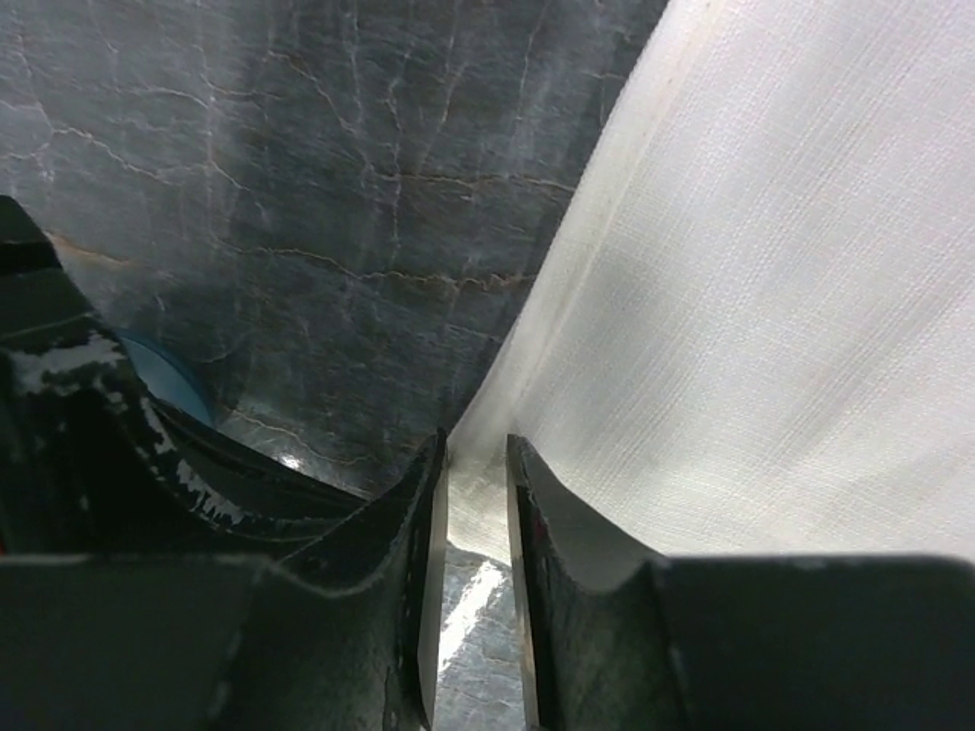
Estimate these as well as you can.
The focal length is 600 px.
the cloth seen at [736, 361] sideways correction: 59 mm to the right
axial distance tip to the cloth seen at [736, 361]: 7 mm
